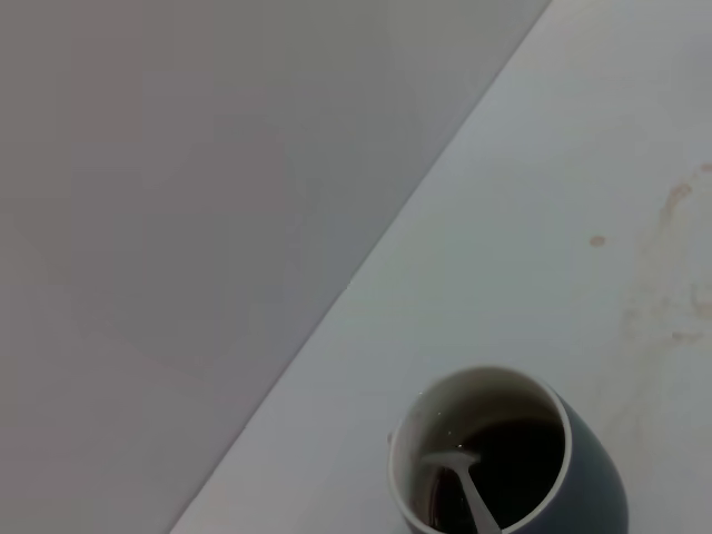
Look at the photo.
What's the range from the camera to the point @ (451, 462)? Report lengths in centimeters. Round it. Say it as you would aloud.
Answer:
Thirty-three centimetres.
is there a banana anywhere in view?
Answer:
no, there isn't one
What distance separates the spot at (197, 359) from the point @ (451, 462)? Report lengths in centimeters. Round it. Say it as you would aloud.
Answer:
Nineteen centimetres.
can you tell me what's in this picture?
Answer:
a cup with dark liquid and what looks like a utensil in it sits on a white surface with some brownish stains, next to a plain grey area.
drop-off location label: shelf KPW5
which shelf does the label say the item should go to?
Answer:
it should go to shelf KPW5.
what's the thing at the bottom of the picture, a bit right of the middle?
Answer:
it's a cup with a pale inside and a dark bluish-grey outside.
